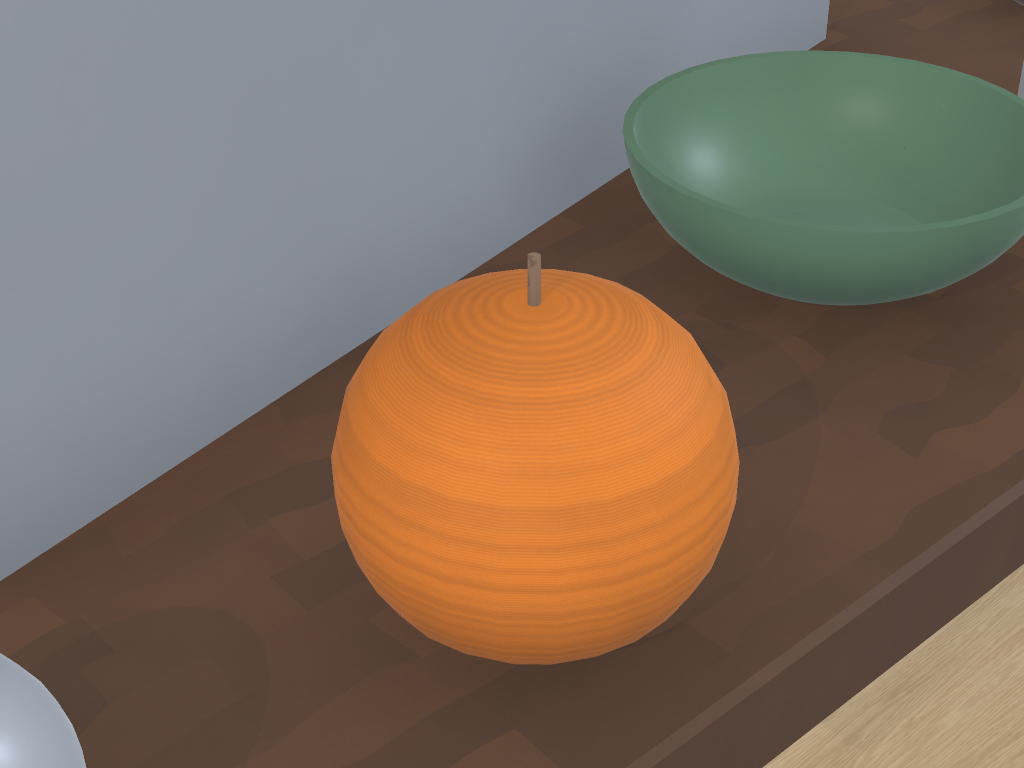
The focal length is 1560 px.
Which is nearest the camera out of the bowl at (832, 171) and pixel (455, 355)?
pixel (455, 355)
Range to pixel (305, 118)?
0.376m
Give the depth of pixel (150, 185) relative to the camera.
0.342m
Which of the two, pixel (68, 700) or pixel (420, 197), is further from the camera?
pixel (420, 197)
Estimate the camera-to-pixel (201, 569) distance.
0.346m
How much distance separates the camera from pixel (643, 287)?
0.448m
